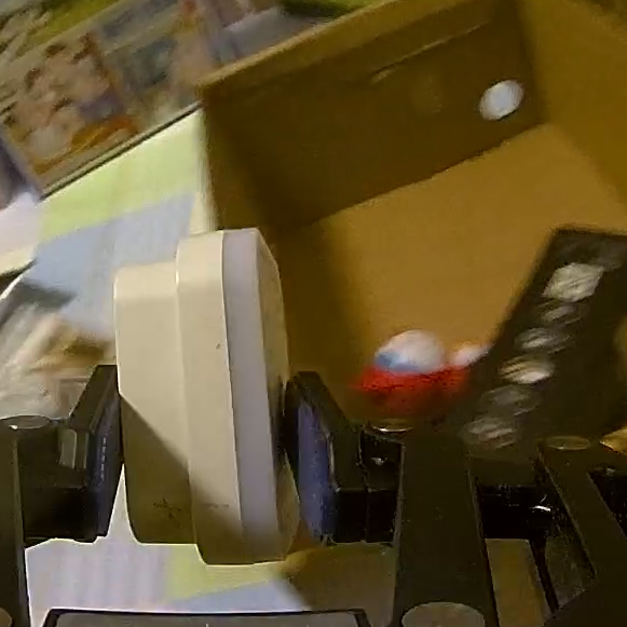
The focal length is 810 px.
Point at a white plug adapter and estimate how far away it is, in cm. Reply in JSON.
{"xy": [203, 379], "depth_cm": 12.7}
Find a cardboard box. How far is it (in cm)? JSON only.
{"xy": [586, 141], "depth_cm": 46.5}
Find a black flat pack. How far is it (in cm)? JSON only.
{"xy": [554, 346], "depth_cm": 28.8}
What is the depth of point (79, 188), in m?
0.724
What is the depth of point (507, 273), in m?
0.439
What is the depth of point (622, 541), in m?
0.064
